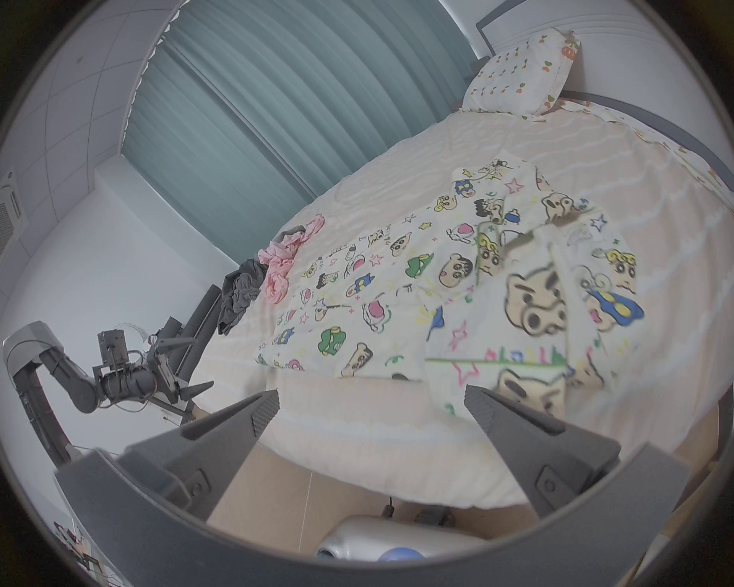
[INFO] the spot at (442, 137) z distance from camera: 24.9 inches
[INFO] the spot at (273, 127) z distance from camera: 47.2 inches
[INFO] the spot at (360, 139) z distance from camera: 49.6 inches
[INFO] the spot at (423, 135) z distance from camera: 32.5 inches
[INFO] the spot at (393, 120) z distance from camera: 44.4 inches
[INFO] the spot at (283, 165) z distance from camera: 57.0 inches
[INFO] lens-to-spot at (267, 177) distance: 60.0 inches
